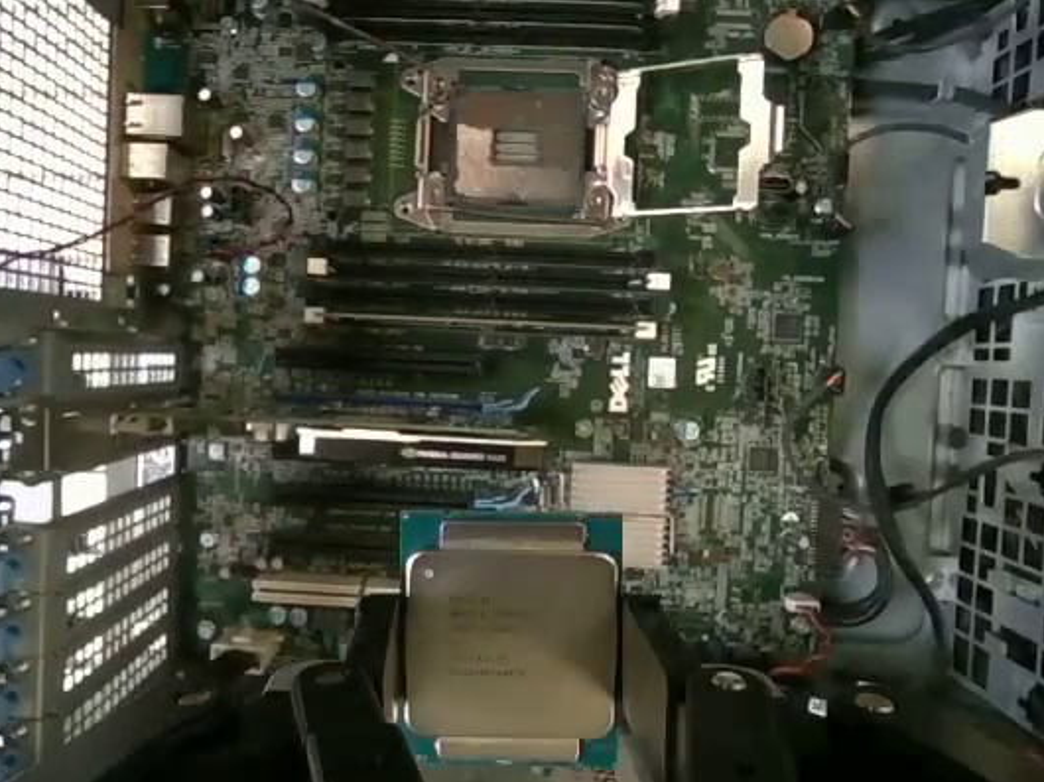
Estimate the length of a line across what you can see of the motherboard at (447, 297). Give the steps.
Actual size ~ 28.8 cm
Edge pixels: (184, 297), (836, 297)
Apparent size = 836 - 184 = 652 px
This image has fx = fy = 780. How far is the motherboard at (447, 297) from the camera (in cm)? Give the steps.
Distance from the camera = focal length * actual size / apparent size = 780 * 28.8 / 652 = 34.5 cm
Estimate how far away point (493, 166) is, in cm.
33.9
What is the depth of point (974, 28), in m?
0.347
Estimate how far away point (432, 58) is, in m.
0.340
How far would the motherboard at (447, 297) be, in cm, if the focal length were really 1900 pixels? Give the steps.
Distance from the camera = focal length * actual size / apparent size = 1900 * 28.8 / 652 = 83.9 cm
